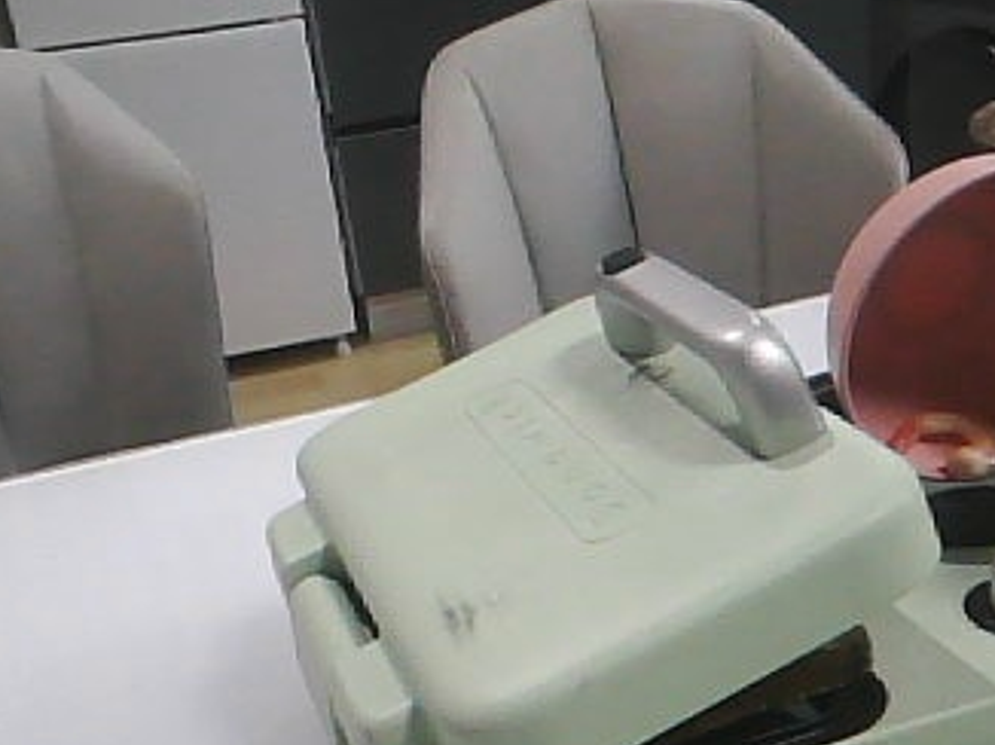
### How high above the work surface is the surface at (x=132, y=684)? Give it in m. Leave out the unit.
0.000

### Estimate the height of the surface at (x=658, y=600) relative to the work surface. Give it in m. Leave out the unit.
0.115

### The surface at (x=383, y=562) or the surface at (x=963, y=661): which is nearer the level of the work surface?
surface at (x=963, y=661)

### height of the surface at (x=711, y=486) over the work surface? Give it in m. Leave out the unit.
0.128

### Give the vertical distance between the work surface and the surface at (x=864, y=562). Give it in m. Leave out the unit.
0.118

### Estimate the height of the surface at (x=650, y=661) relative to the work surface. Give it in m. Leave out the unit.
0.103

